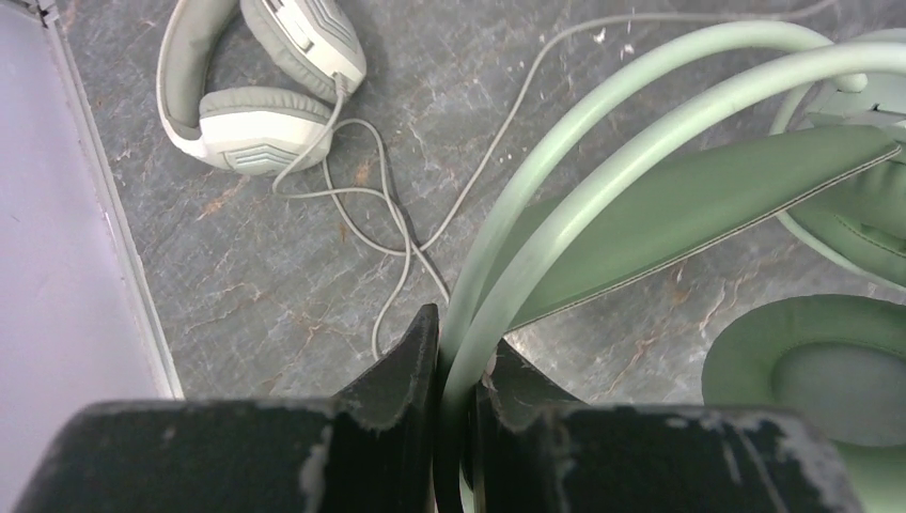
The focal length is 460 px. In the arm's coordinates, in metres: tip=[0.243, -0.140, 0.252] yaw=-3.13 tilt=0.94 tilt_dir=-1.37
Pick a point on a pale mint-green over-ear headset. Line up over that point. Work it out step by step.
Pale mint-green over-ear headset: at (683, 203)
Where the gripper would land: (530, 289)
Offset right in the picture ≈ 0.063 m
Offset up in the picture ≈ 0.029 m
Picture right, in the arm's axes = (cos(yaw), sin(yaw)) = (cos(-3.13), sin(-3.13)) = (-1.000, -0.012)
Picture up, in the arm's axes = (-sin(yaw), cos(yaw)) = (0.012, -1.000)
Move = offset right × picture right + offset up × picture up = 0.063 × (-1.000, -0.012) + 0.029 × (0.012, -1.000) = (-0.063, -0.030) m
Goal = tip + move = (0.243, -0.140) + (-0.063, -0.030) = (0.180, -0.170) m
Length of the move = √((-0.063)² + (-0.030)²) = 0.070 m
Lined up before the move (within 0.02 m)? 0.070 ≥ 0.02, so no
